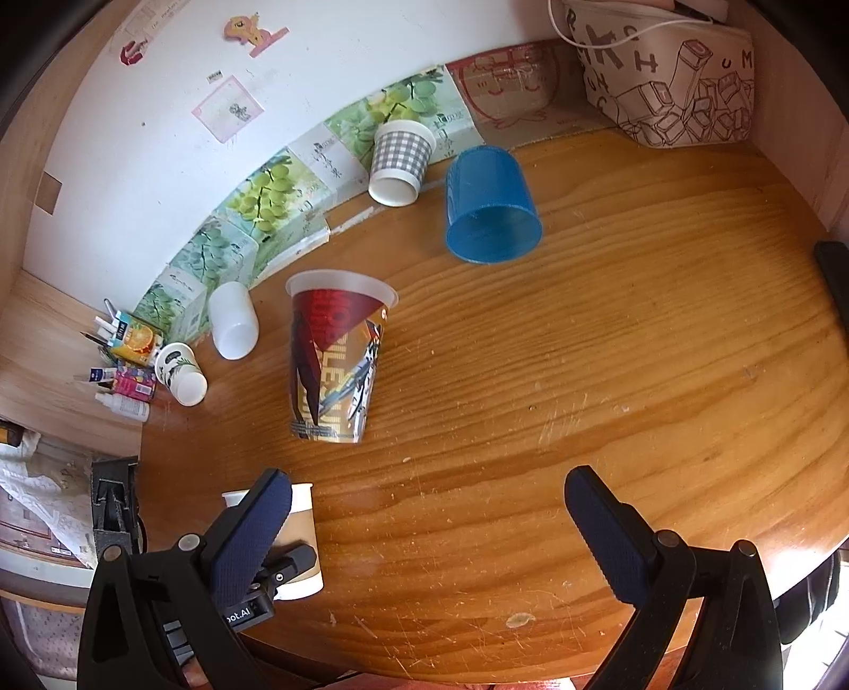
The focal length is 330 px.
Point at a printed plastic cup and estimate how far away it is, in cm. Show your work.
Location: (340, 310)
Edge pixels: (342, 270), (342, 442)
Size in pixels = 442 - 270 = 172 px
Actual size ≈ 11.5 cm
Depth = focal length × actual size / size in pixels = 330 × 11.5 / 172 = 22.1 cm
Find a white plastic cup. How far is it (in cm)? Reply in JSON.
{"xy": [234, 319], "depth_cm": 31.5}
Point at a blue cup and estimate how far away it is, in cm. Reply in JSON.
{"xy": [493, 221], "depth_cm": 25.4}
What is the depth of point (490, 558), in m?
0.185
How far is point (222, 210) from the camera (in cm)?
36.4
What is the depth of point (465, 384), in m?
0.231
